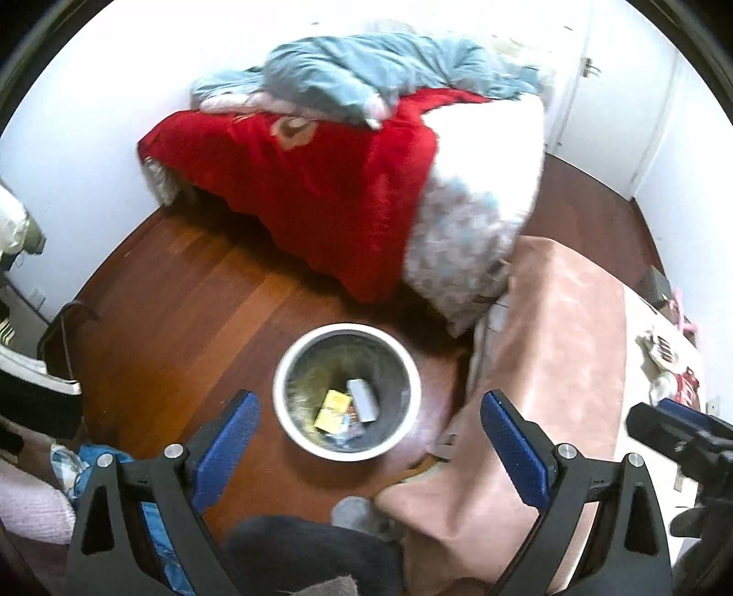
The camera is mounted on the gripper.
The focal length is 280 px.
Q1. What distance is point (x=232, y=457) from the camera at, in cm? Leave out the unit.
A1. 8.1

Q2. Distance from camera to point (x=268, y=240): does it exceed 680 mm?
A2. Yes

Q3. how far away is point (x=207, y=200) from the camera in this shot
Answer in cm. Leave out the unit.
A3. 120.4

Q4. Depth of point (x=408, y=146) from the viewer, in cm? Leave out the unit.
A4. 48.4

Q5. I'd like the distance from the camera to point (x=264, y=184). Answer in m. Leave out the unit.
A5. 0.688

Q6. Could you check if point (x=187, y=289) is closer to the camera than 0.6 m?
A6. No

